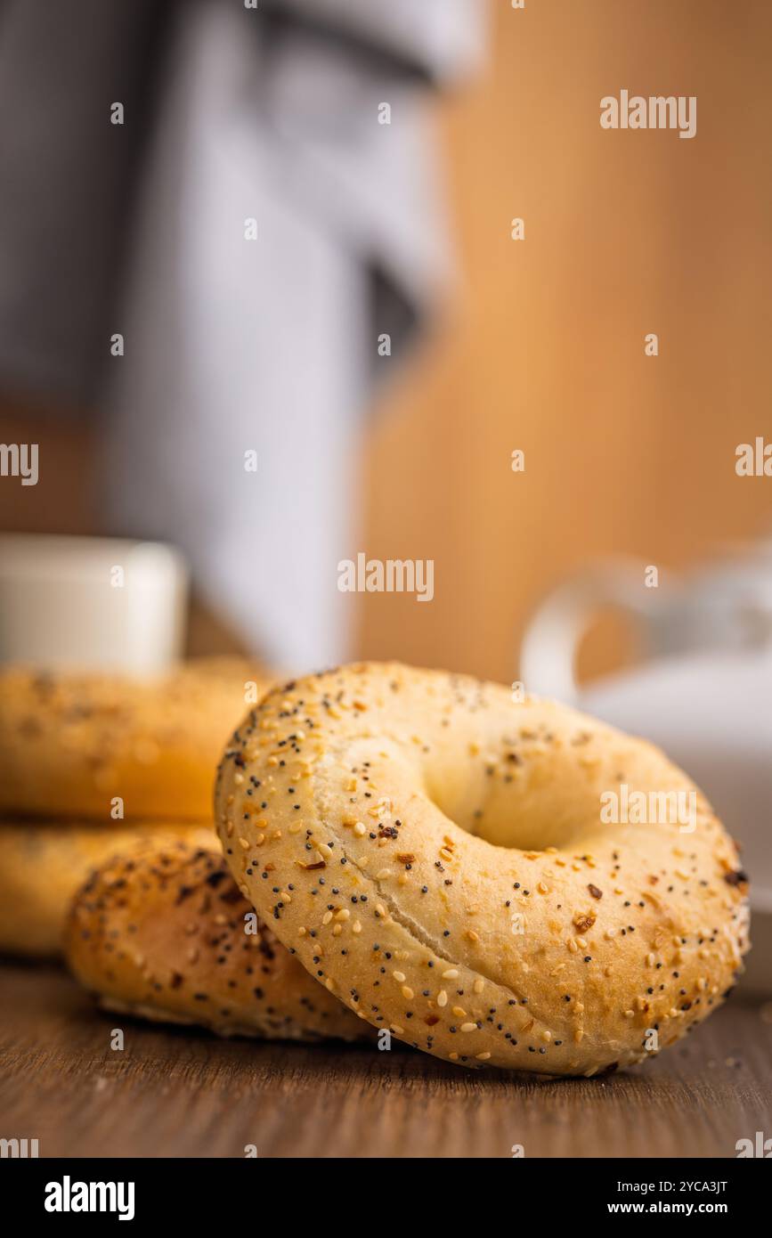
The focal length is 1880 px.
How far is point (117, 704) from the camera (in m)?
0.458
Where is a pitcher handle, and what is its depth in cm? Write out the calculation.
Pixel: (574, 623)
Endpoints: (524, 685), (629, 561)
Span in pixels = sqrt((629 - 524)^2 + (685 - 561)^2) = 162 px
True span: about 4.3 cm
Distance from the camera = focal length * true span / span in pixels = 1880 * 4.3 / 162 = 49.9 cm
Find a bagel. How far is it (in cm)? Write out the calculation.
Pixel: (479, 868)
Endpoints: (226, 749), (727, 987)
Span in pixels = sqrt((727 - 226)^2 + (987 - 749)^2) = 555 px
True span: about 11.0 cm
Distance from the camera = focal length * true span / span in pixels = 1880 * 11.0 / 555 = 37.3 cm
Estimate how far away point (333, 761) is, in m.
0.378
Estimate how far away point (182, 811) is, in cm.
45.8
